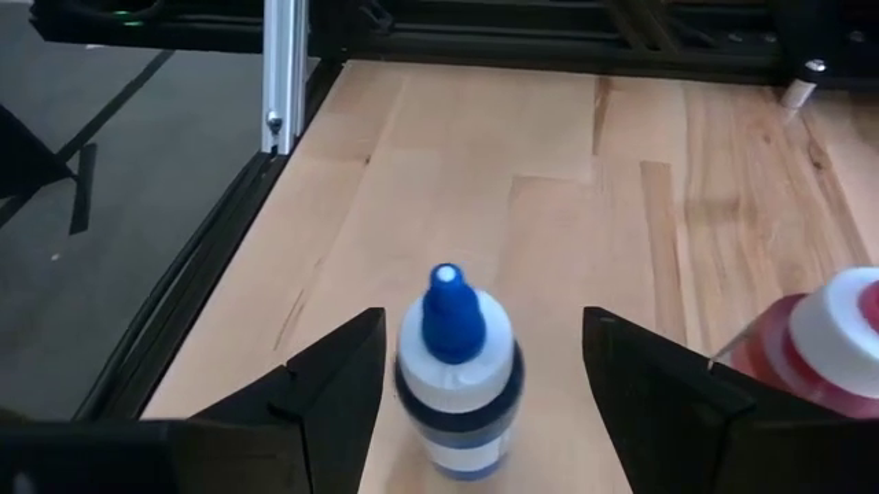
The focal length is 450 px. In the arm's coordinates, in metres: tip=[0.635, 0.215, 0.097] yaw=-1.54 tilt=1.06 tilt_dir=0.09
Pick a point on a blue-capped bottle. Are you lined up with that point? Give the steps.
Blue-capped bottle: at (459, 368)
Where the gripper would land if it went straight down: (489, 324)
Offset right in the image ≈ -0.007 m
Offset up in the image ≈ -0.015 m
Image right, in the arm's axes = (cos(yaw), sin(yaw)) = (cos(-1.54), sin(-1.54)) = (0.031, -1.000)
Image up, in the arm's axes = (-sin(yaw), cos(yaw)) = (1.000, 0.031)
Move = offset right × image right + offset up × image up = -0.007 × (0.031, -1.000) + (-0.015) × (1.000, 0.031) = (-0.015, 0.007) m
Target = tip + move = (0.635, 0.215) + (-0.015, 0.007) = (0.620, 0.222) m
Distance to move = √((-0.015)² + 0.007²) = 0.017 m
Lined up (within 0.02 m)? 0.017 < 0.02, so yes
